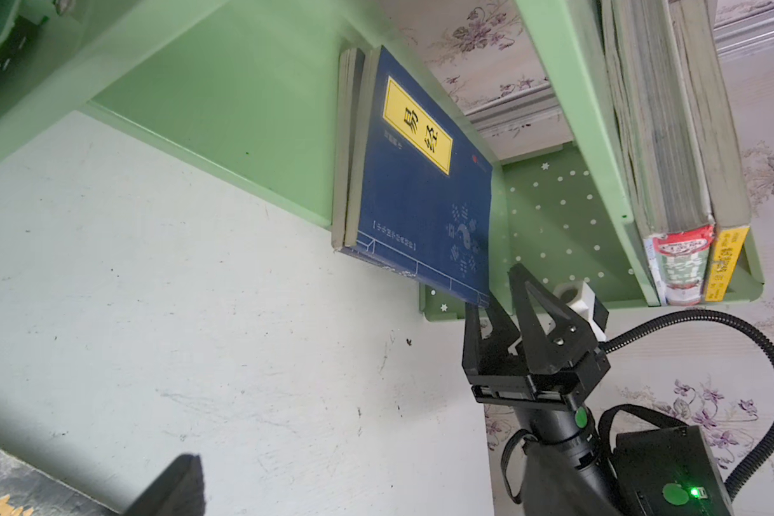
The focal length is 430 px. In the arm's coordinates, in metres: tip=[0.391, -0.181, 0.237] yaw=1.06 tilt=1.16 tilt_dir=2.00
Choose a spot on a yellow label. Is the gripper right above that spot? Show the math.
Yellow label: at (407, 117)
Spot straight below the gripper: (12, 435)
Error right in the picture ≈ 0.138 m
Error up in the picture ≈ 0.192 m
Picture right, in the arm's axes = (cos(yaw), sin(yaw)) = (cos(1.06), sin(1.06)) = (0.489, 0.872)
Picture up, in the arm's axes = (-sin(yaw), cos(yaw)) = (-0.872, 0.489)
Move = error right * picture right + error up * picture up = 0.138 * (0.489, 0.872) + 0.192 * (-0.872, 0.489) = (-0.100, 0.214) m
Goal = tip + move = (0.391, -0.181) + (-0.100, 0.214) = (0.291, 0.033) m
Distance to move = sqrt((-0.100)^2 + 0.214^2) = 0.236 m
Lined up (within 0.02 m)? 0.236 >= 0.02, so no
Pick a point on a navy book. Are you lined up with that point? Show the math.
Navy book: at (416, 170)
Spot straight below the gripper: (12, 435)
Error right in the picture ≈ 0.154 m
Error up in the picture ≈ 0.159 m
Picture right, in the arm's axes = (cos(yaw), sin(yaw)) = (cos(1.06), sin(1.06)) = (0.489, 0.872)
Picture up, in the arm's axes = (-sin(yaw), cos(yaw)) = (-0.872, 0.489)
Move = error right * picture right + error up * picture up = 0.154 * (0.489, 0.872) + 0.159 * (-0.872, 0.489) = (-0.063, 0.212) m
Goal = tip + move = (0.391, -0.181) + (-0.063, 0.212) = (0.328, 0.031) m
Distance to move = sqrt((-0.063)^2 + 0.212^2) = 0.221 m
Lined up (within 0.02 m)? 0.221 >= 0.02, so no
